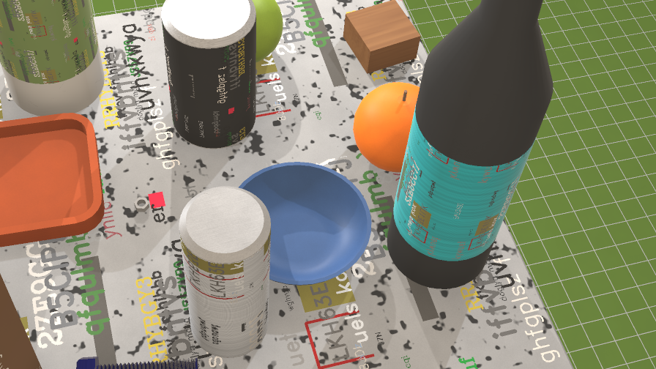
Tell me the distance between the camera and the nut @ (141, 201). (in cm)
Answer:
Around 70.4 centimeters
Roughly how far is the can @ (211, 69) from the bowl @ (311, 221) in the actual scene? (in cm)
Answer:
Around 13.5 centimeters
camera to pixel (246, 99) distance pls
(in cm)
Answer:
Around 70.7 centimeters
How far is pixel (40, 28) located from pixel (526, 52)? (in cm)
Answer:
Around 35.2 centimeters
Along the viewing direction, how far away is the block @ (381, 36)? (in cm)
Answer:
Around 78.4 centimeters
